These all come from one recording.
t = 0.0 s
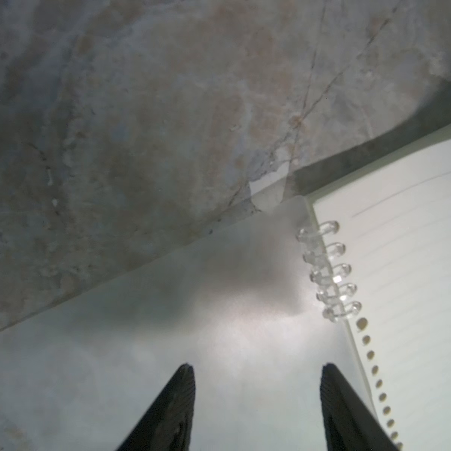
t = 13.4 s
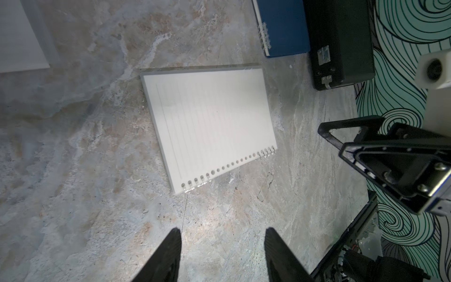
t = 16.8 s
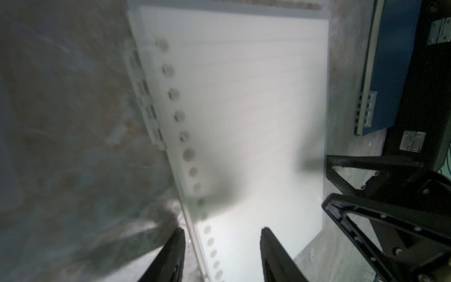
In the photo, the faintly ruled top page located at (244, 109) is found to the right of the gripper.
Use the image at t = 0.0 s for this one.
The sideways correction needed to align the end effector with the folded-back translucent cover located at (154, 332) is 48 mm to the left.
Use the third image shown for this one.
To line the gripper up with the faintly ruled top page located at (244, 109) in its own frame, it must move 59 mm up.
